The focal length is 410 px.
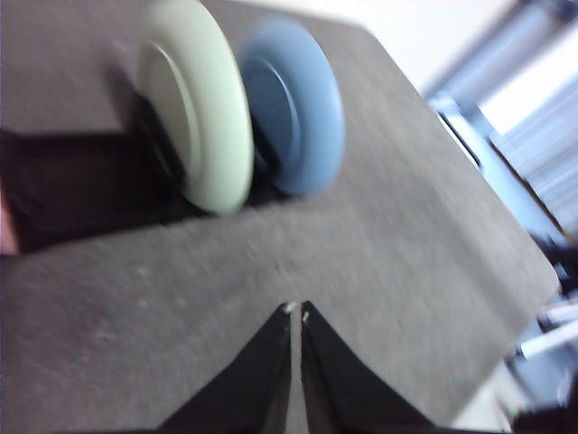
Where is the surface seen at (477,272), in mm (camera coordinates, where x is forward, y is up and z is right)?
(694, -92, 305)

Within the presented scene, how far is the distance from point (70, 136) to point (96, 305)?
17.0cm

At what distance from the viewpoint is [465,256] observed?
0.70 m

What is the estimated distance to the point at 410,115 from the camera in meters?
0.90

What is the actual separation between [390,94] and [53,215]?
73.4 centimetres

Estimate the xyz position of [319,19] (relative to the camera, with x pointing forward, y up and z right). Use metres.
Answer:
(0.923, 0.444, 0.052)

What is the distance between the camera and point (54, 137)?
1.292 feet

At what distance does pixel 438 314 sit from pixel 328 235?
19.7 cm

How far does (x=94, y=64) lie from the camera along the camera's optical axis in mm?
495

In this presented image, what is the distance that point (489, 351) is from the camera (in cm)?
59.6

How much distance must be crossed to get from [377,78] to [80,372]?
81.5 centimetres

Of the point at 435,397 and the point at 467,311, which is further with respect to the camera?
the point at 467,311

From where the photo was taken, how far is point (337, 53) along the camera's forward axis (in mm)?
875

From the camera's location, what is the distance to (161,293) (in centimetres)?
38.4

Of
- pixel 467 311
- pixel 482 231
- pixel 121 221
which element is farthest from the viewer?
pixel 482 231

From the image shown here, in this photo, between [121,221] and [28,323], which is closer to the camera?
[28,323]

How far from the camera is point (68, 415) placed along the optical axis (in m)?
0.30
